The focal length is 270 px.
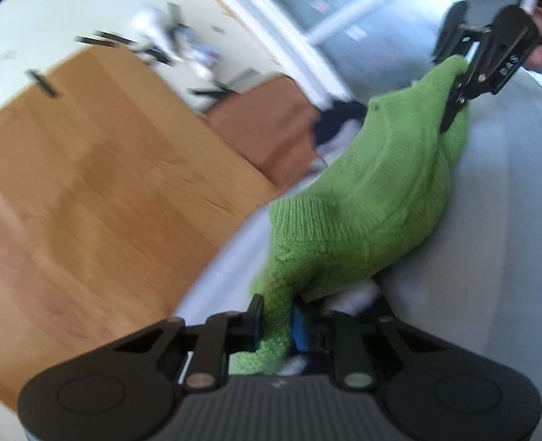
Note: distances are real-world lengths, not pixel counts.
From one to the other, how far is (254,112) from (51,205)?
1.673 feet

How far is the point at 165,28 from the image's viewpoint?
18.90 inches

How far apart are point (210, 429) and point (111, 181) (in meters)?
0.520

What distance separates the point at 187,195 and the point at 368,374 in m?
0.522

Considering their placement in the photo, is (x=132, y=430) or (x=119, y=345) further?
(x=119, y=345)

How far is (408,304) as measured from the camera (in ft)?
0.547

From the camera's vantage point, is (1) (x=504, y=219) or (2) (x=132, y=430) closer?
(2) (x=132, y=430)

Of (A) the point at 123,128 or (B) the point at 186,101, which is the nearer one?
(A) the point at 123,128

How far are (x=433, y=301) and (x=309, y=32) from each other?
0.756 metres

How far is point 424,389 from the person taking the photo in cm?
4.7

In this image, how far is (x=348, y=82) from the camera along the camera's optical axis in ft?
2.245

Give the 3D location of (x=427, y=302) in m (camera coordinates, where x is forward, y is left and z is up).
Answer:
(0.157, -0.109, -0.055)

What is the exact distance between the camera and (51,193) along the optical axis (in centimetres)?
37.3

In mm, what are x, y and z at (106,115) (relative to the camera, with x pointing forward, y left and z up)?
(447, 340, 222)

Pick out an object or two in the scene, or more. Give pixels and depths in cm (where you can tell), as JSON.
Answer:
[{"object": "smooth wooden headboard", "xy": [93, 193], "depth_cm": 42.7}, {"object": "green knit", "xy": [373, 193]}, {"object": "brown padded cushion", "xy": [269, 128], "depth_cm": 65.0}, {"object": "pale striped sheet", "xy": [488, 243], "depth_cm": 15.0}]

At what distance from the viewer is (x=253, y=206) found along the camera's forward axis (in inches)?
23.30

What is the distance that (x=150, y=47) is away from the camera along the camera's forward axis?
1.640ft

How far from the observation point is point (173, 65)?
1.777ft
